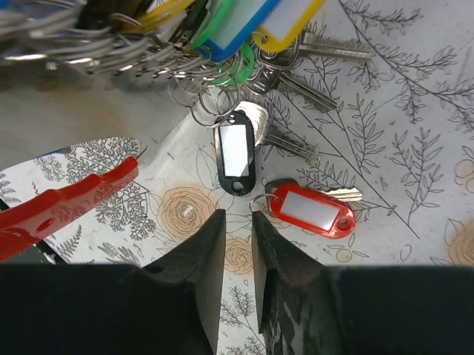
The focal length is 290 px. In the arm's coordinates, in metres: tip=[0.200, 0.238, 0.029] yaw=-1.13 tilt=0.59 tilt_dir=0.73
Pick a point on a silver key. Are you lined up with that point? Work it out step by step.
Silver key: pixel (313, 44)
Where the gripper would land: (246, 200)
Error right in the image ≈ 0.033 m
Error up in the image ≈ 0.083 m
Image right, in the arm's axes = (cos(yaw), sin(yaw)) = (cos(-1.13), sin(-1.13)) = (0.427, -0.904)
Image up, in the arm's axes = (-sin(yaw), cos(yaw)) = (0.904, 0.427)
Move = error right × image right + error up × image up = 0.033 × (0.427, -0.904) + 0.083 × (0.904, 0.427) = (0.089, 0.006) m
Target = tip + move = (0.200, 0.238) + (0.089, 0.006) = (0.289, 0.244) m
Length of the move = √(0.089² + 0.006²) = 0.089 m
Lined up (within 0.02 m)? 0.089 ≥ 0.02, so no
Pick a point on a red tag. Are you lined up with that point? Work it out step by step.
Red tag: pixel (304, 207)
Where the gripper would land: (246, 200)
Error right in the image ≈ 0.033 m
Error up in the image ≈ -0.001 m
Image right, in the arm's axes = (cos(yaw), sin(yaw)) = (cos(-1.13), sin(-1.13)) = (0.427, -0.904)
Image up, in the arm's axes = (-sin(yaw), cos(yaw)) = (0.904, 0.427)
Move = error right × image right + error up × image up = 0.033 × (0.427, -0.904) + (-0.001) × (0.904, 0.427) = (0.013, -0.030) m
Target = tip + move = (0.200, 0.238) + (0.013, -0.030) = (0.213, 0.208) m
Length of the move = √(0.013² + (-0.030)²) = 0.033 m
Lined up (within 0.02 m)? 0.033 ≥ 0.02, so no
